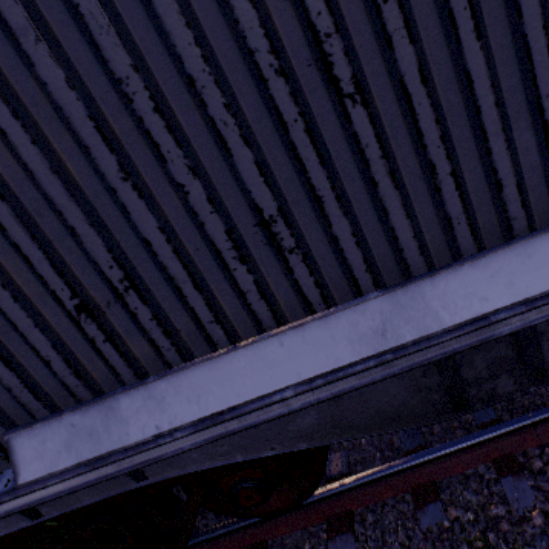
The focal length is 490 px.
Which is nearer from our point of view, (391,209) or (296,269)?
(391,209)

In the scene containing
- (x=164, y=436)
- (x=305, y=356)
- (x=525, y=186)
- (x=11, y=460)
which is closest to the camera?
(x=525, y=186)

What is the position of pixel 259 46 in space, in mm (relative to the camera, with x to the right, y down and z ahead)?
(-55, -957, 1999)

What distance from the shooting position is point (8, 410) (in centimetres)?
312

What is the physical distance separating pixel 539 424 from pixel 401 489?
1054 millimetres

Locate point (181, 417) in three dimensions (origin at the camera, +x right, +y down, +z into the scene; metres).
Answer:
(-0.46, 0.74, 2.82)

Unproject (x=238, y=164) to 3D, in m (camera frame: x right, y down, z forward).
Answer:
(-0.15, -0.51, 2.27)

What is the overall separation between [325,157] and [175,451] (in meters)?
1.78

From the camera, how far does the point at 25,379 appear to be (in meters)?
2.98

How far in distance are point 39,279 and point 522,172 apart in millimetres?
2443

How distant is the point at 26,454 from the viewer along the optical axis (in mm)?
3081

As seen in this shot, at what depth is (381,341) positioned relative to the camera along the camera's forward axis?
252cm

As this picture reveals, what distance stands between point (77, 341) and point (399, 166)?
6.32 ft

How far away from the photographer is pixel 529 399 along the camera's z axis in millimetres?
3562

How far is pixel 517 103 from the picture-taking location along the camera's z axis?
205cm

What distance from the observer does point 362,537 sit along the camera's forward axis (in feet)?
11.2

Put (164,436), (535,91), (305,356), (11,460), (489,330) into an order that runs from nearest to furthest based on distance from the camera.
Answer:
(535,91) → (489,330) → (305,356) → (164,436) → (11,460)

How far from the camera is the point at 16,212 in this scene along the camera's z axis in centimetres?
247

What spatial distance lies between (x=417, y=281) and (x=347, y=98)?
3.26 feet

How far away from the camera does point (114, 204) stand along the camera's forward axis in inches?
96.2

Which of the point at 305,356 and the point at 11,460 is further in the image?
the point at 11,460

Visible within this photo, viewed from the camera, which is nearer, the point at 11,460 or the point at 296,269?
the point at 296,269

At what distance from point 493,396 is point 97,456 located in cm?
222
